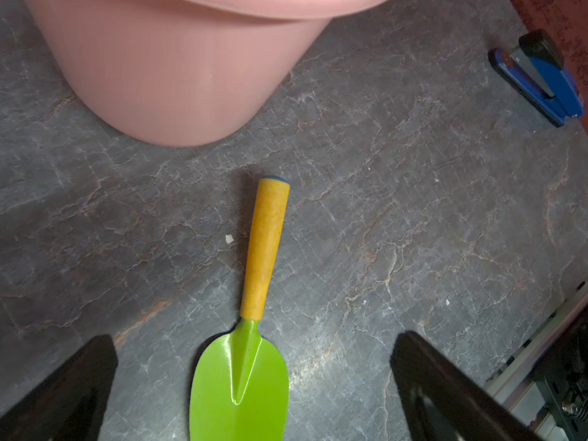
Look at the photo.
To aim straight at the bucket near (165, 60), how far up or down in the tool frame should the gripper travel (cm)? up 7.5
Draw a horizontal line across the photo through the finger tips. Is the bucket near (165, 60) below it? no
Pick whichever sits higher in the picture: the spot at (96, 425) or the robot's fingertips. the robot's fingertips
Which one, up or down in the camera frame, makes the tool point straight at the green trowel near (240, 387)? down
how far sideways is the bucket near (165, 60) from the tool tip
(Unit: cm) left 3.8
